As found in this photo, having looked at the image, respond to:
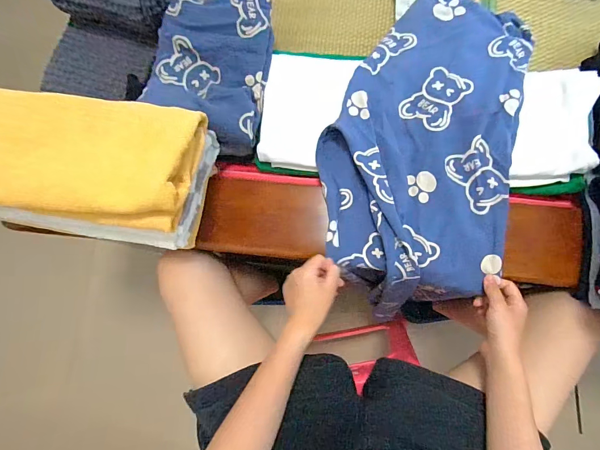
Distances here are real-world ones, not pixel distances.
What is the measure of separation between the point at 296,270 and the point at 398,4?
1.656ft

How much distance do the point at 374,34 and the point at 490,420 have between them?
64.0cm

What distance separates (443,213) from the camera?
502mm

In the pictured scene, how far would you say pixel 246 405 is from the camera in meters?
0.40

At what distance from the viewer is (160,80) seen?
570 millimetres

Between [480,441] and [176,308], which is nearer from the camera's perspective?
[480,441]

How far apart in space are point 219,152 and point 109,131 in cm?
15.0

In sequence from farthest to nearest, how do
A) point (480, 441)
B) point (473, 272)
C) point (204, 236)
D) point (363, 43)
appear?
point (363, 43)
point (204, 236)
point (473, 272)
point (480, 441)

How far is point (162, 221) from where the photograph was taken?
43.5 cm

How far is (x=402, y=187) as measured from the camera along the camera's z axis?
0.51 m

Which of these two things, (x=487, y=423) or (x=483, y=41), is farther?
(x=483, y=41)

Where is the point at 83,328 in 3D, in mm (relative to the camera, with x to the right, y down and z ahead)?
(-743, 362, 1244)

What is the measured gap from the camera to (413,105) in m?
0.52

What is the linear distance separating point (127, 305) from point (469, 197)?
4.296 ft

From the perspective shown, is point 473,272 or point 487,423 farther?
point 473,272

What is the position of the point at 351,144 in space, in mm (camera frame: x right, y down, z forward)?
(79, -120, 511)

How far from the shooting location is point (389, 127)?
52.4 cm

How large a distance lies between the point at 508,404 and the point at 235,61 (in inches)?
24.55

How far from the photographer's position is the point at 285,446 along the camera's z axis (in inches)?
16.24

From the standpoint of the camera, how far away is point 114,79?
2.247 ft

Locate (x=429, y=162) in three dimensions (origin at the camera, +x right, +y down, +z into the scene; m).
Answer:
(0.198, -0.095, 0.506)

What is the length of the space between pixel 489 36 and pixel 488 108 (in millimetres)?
129

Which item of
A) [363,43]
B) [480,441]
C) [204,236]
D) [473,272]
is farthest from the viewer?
[363,43]
